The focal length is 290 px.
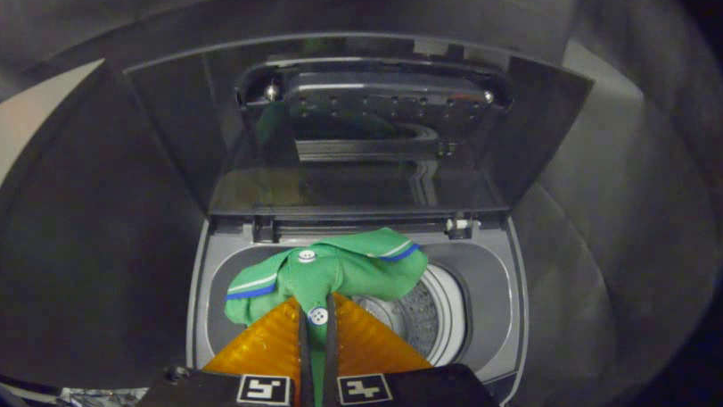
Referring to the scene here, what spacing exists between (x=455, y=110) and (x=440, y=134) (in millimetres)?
28

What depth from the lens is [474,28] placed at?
0.453 metres

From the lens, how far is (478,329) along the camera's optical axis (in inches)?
12.10

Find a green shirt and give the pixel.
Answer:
(331, 274)

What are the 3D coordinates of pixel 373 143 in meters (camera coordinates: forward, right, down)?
(0.222, 0.010, -0.054)

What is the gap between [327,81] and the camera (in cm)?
16.9

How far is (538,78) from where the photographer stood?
17.6 centimetres

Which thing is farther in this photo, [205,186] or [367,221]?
[367,221]

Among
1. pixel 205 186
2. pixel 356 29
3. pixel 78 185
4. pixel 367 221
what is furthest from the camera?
pixel 356 29

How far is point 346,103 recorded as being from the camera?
7.28 inches

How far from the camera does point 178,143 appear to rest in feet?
0.652

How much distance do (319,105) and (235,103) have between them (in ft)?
0.196

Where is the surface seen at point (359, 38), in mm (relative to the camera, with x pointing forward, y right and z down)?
(144, 3, -111)

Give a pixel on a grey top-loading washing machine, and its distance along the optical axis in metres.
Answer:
[500, 287], 0.299 metres

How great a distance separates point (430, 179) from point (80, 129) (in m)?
0.318

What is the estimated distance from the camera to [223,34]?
1.349ft

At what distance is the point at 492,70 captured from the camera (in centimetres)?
17.0

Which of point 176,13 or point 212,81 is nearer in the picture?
point 212,81

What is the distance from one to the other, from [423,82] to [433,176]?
0.112 meters
